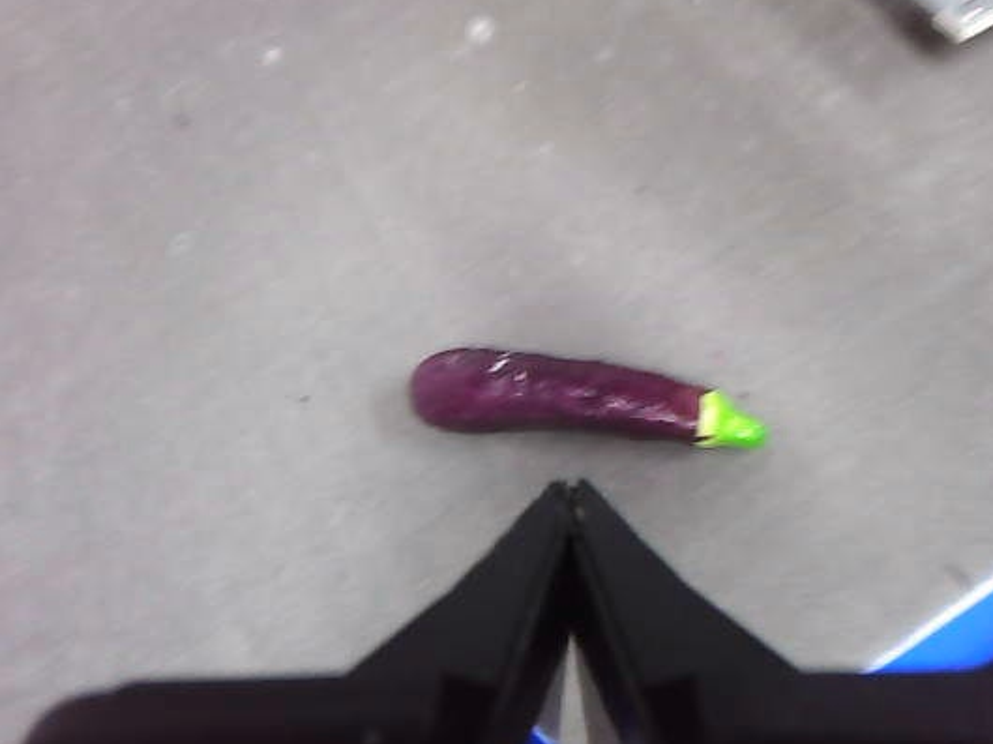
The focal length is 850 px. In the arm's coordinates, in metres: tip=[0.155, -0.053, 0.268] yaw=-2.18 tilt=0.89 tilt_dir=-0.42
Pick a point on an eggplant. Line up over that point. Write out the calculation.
Eggplant: pixel (469, 390)
Going straight down, the gripper lands at: (721, 717)
Gap right in the picture ≈ -0.099 m
Gap up in the picture ≈ 0.135 m
Picture right, in the arm's axes = (cos(yaw), sin(yaw)) = (cos(-2.18), sin(-2.18)) = (-0.572, -0.820)
Picture up, in the arm's axes = (-sin(yaw), cos(yaw)) = (0.820, -0.572)
Move = gap right × picture right + gap up × picture up = -0.099 × (-0.572, -0.820) + 0.135 × (0.820, -0.572) = (0.167, 0.004) m
New position = tip + move = (0.155, -0.053) + (0.167, 0.004) = (0.322, -0.049) m
Length of the move = √(0.167² + 0.004²) = 0.167 m
Lined up before moving (within 0.02 m)? 0.167 ≥ 0.02, so no
